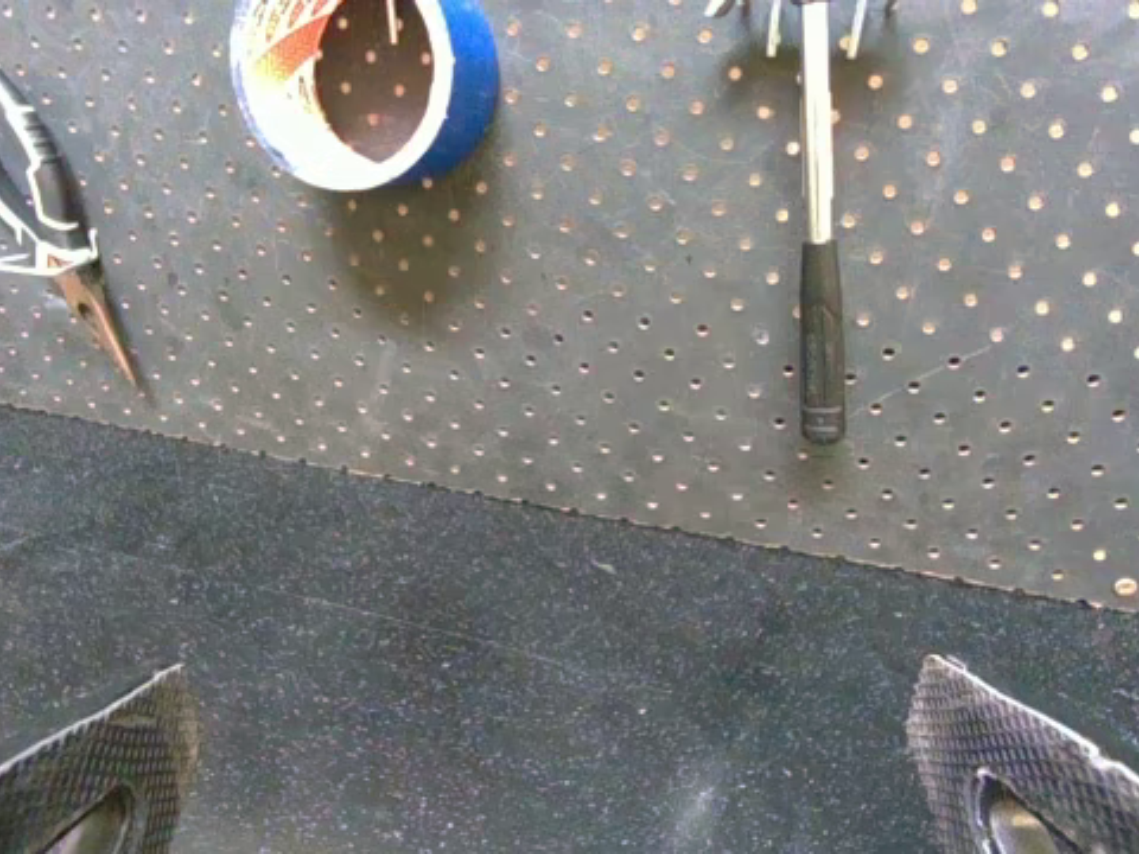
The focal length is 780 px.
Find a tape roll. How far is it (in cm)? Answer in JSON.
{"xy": [347, 145], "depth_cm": 35.2}
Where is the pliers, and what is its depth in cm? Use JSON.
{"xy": [46, 224], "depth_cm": 40.7}
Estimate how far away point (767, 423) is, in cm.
35.0
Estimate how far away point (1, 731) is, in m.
0.275
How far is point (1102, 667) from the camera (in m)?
0.310
